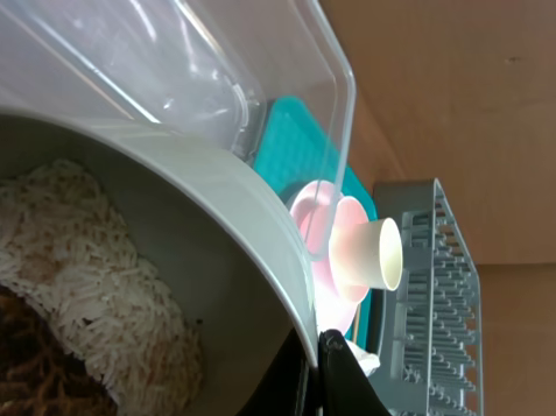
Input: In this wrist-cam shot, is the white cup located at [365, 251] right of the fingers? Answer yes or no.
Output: yes
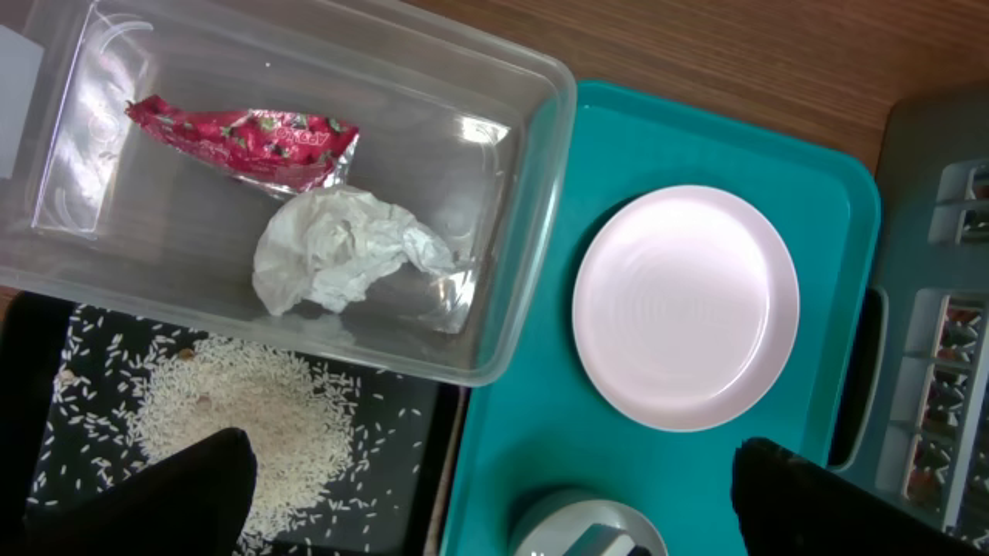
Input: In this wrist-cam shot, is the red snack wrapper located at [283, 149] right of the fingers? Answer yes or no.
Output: no
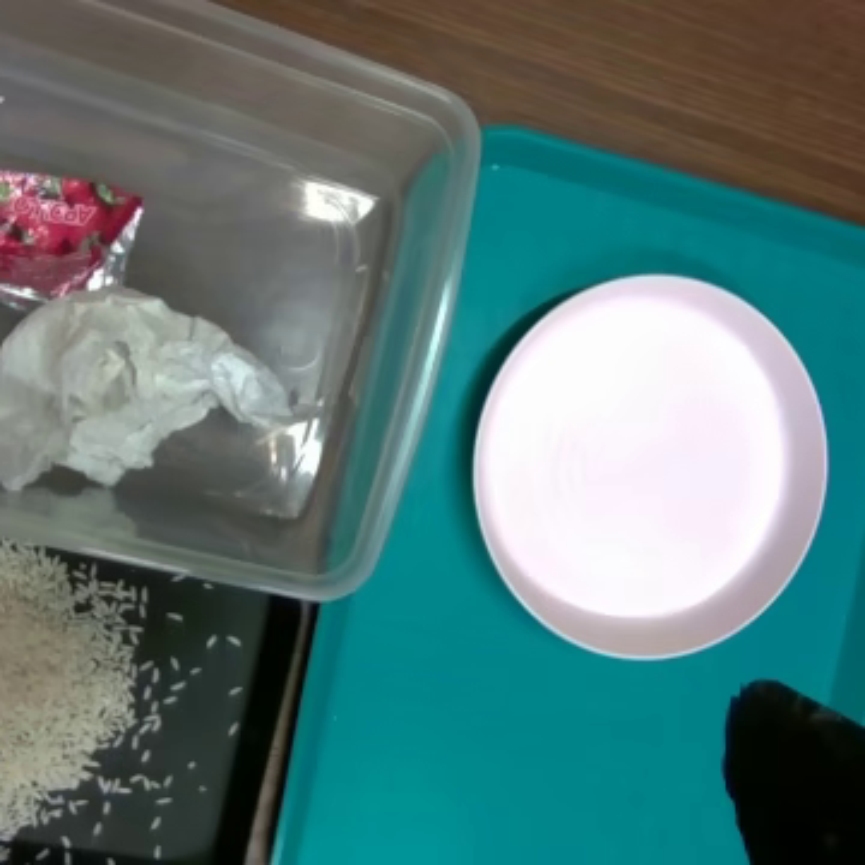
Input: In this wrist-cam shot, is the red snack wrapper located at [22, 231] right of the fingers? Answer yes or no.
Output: no
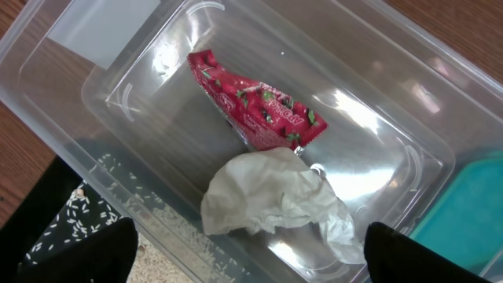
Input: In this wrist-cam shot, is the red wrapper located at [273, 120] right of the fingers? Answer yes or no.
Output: yes
